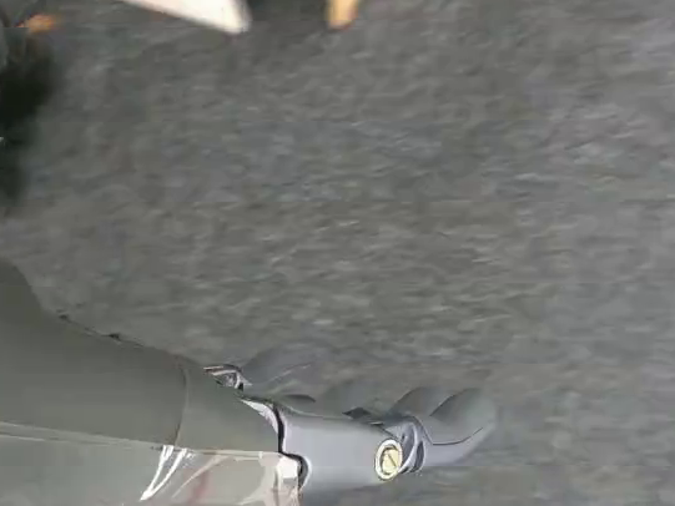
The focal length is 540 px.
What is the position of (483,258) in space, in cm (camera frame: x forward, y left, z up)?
(69.7, -19.0, -0.7)

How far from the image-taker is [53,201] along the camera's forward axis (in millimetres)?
689

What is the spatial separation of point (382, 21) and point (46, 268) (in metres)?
0.53

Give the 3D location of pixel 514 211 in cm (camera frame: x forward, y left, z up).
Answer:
(69.5, -23.0, 5.4)

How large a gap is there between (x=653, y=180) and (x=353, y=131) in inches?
15.77

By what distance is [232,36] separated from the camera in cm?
68.0

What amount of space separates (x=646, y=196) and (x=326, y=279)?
43.7 centimetres

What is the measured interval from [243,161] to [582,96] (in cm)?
44.5

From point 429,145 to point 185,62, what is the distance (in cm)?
32.5

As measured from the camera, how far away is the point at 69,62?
67.7cm

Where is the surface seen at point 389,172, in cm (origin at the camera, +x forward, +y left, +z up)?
(69.0, -6.7, 10.3)

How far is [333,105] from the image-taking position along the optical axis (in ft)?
2.25

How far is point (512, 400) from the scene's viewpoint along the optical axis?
0.71 metres

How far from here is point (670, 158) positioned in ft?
2.28

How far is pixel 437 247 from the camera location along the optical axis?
69.6 cm

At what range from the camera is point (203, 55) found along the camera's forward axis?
26.75 inches

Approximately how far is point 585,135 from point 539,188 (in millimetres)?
93

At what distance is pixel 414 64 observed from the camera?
0.68 meters
